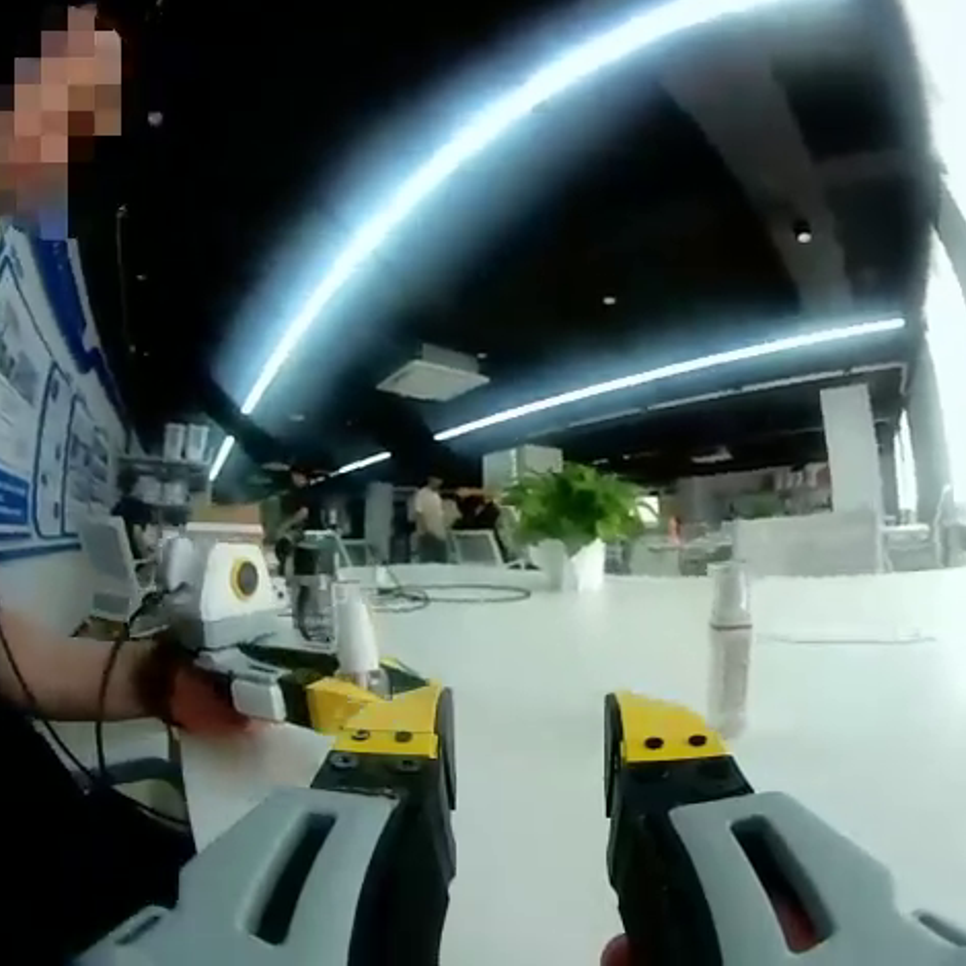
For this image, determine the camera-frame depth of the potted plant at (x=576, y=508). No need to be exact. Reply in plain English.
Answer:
Approximately 979 millimetres.
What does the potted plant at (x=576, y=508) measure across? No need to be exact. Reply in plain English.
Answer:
About 269 millimetres.
